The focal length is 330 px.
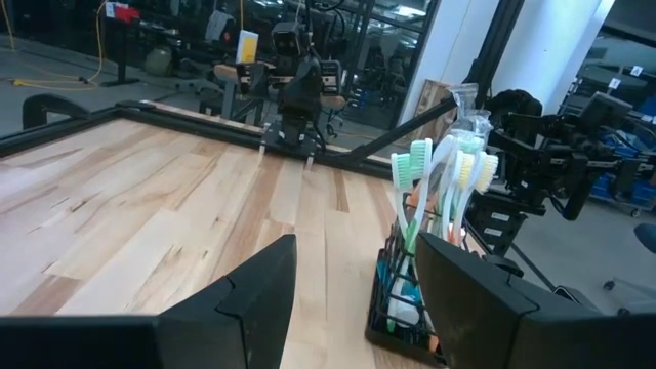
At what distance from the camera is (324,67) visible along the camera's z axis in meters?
0.562

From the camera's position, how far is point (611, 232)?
3.687 metres

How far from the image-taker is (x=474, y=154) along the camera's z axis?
0.955 ft

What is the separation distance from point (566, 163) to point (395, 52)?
4.142 metres

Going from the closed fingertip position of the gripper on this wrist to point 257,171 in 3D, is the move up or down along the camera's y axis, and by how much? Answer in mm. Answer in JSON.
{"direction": "up", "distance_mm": 49}

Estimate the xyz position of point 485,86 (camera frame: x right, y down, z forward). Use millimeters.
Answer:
(326, -212, 693)

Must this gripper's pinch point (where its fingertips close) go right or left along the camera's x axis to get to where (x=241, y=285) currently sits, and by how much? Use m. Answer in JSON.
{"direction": "left", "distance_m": 0.029}

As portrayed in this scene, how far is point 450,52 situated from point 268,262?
17.174 feet

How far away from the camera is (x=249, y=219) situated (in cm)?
46.0

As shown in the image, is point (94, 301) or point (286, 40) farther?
point (286, 40)

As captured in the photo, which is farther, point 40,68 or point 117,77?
point 117,77

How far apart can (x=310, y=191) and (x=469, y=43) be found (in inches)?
193.80

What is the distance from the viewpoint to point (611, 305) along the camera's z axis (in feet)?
7.223

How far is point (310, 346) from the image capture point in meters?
0.290

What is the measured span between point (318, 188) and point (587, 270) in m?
2.985

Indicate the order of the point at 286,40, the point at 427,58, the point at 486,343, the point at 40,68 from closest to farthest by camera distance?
the point at 486,343 < the point at 286,40 < the point at 40,68 < the point at 427,58

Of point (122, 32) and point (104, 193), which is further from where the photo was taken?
point (122, 32)

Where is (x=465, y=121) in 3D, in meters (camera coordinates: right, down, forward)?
(0.134, -0.065, 0.327)

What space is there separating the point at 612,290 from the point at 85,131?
3212 millimetres

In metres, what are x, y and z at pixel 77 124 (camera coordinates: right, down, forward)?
(-0.442, -0.111, 0.575)

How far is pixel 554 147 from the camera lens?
2.440ft

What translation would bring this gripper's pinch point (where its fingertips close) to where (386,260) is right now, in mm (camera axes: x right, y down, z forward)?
(54, 63, 266)

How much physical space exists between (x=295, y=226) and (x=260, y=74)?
0.272 m

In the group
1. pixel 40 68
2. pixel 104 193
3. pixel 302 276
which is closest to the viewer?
pixel 302 276

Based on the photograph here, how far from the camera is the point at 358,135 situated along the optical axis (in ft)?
13.592

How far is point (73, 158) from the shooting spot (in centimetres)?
48.7

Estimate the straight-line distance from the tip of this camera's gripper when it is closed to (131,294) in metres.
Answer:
0.272
